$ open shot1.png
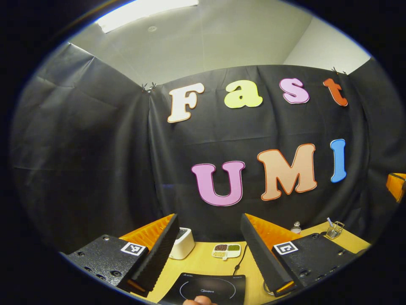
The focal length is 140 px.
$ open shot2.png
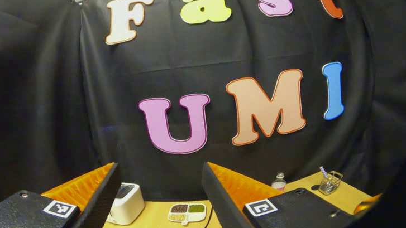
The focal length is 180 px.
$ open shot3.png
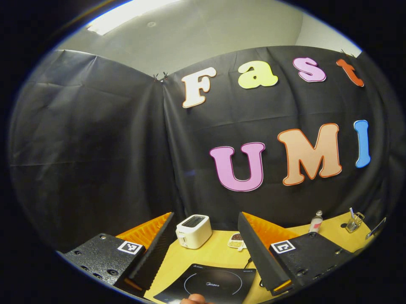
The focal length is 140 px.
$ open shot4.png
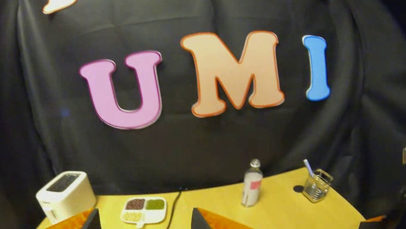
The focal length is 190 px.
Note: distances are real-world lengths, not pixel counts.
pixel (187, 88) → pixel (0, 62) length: 28.7 inches
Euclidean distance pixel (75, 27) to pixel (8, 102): 16.7 inches
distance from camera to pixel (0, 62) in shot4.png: 14.8 inches
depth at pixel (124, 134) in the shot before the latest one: 24.0 inches
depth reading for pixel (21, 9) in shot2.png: 11.4 inches
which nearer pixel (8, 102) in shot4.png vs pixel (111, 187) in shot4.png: pixel (8, 102) in shot4.png
